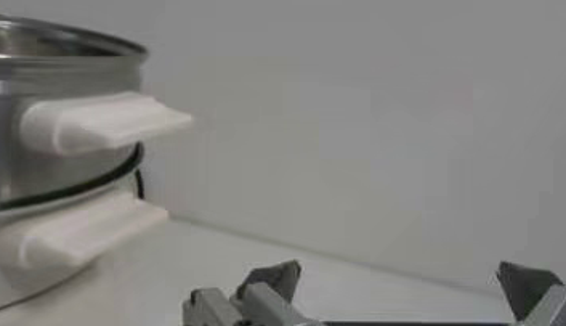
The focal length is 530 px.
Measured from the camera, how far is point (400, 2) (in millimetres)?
532

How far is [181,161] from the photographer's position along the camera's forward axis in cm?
66.0

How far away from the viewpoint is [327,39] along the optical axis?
1.864 feet

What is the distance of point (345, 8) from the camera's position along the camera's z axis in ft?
1.819

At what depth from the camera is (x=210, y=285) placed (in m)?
0.531

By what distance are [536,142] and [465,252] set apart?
0.145 metres

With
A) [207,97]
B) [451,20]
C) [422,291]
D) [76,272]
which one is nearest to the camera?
[76,272]

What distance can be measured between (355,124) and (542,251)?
9.68 inches

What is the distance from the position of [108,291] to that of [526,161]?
15.84 inches

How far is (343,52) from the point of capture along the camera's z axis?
0.564 m

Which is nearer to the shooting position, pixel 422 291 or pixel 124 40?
pixel 124 40

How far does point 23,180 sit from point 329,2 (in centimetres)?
37.5

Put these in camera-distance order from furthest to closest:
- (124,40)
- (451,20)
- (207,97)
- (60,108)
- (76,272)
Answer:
(207,97), (451,20), (124,40), (76,272), (60,108)

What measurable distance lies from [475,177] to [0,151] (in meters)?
0.430

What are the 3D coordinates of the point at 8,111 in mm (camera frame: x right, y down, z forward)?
(-124, -24, 266)

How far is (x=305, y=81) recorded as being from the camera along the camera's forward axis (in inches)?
23.04

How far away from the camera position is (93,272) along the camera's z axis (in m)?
0.360

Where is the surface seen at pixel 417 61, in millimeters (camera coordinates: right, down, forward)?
(142, -107, 536)

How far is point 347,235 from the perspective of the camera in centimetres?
60.5

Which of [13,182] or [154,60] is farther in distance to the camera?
[154,60]

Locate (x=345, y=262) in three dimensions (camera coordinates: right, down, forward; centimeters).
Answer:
(7.4, 11.4, 60.3)

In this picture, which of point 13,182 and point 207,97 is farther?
point 207,97

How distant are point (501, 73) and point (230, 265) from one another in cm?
34.7
